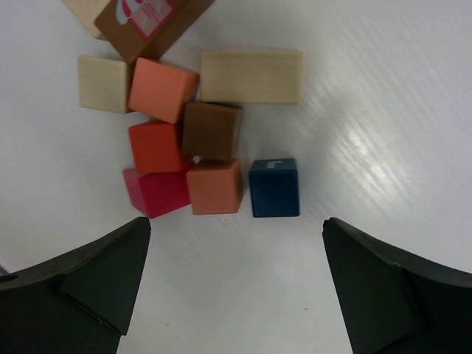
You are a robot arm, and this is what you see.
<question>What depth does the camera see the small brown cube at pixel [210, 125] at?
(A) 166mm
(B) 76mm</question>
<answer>A</answer>
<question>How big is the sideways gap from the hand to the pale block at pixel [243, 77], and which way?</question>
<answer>right by 5mm</answer>
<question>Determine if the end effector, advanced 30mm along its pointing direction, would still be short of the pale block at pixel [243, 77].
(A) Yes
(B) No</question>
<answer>A</answer>
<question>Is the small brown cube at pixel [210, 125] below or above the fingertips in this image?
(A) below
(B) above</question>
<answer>B</answer>
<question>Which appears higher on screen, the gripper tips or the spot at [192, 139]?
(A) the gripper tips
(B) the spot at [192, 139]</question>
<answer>B</answer>
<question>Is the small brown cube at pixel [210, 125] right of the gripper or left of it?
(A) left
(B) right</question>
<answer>A</answer>
